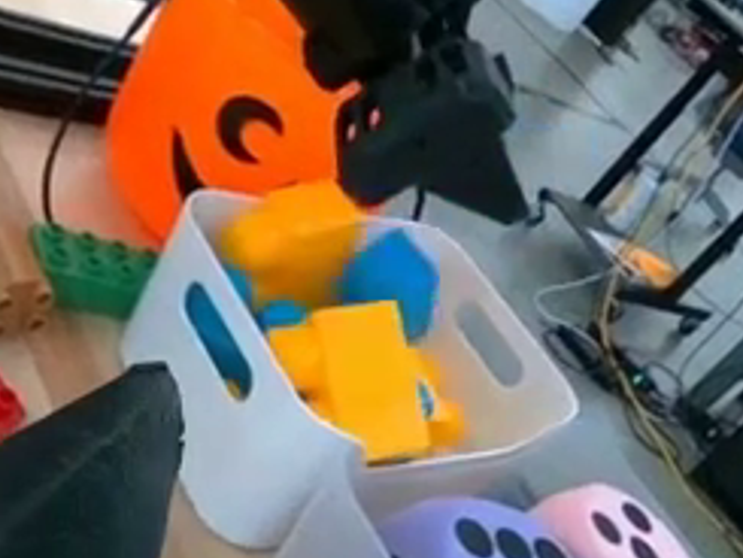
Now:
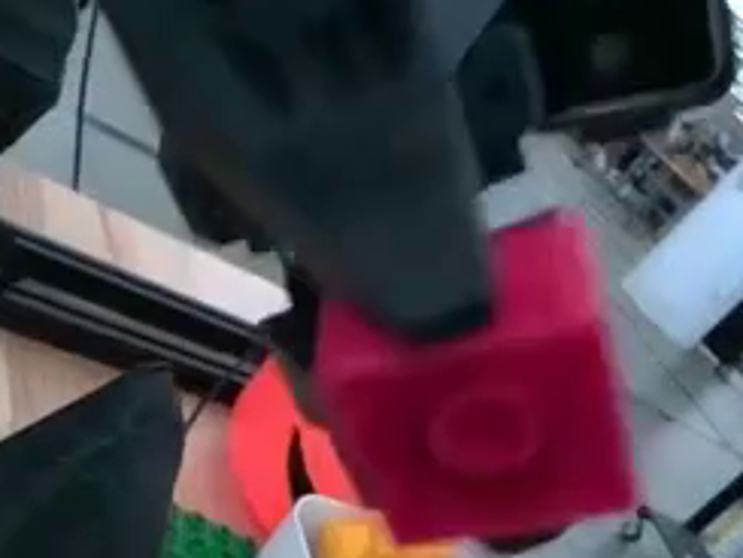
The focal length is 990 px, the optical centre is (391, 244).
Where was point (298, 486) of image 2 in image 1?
[186, 183]
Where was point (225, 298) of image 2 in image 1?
[77, 15]
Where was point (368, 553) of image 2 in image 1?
[273, 242]
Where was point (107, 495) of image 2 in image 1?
on the gripper
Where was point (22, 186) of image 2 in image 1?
out of view
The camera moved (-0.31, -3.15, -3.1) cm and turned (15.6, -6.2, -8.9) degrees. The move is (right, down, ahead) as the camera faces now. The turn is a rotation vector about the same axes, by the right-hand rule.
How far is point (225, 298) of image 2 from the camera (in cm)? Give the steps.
In image 1: (77, 15)
Lens distortion: small
Without the rotation = (77, 15) rotated by (-15.6, 6.2, 8.9) degrees = (215, 255)
Disparity in y = 255 − 298 = -43 px
Pixels from centre = 255 − 244 = 11 px
Depth = (focal length × move down − pixels from centre × move ahead) / disparity = (990 × (-3.15) − 11 × (-3.1)) / (-43) = (-3118.5 − (-34.1)) / (-43) = -3084.4 / (-43) = 71.7 cm
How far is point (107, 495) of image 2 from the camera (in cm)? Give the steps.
In image 1: it moves with the camera, so can't triangulate
Depth ≈ 8.6 cm
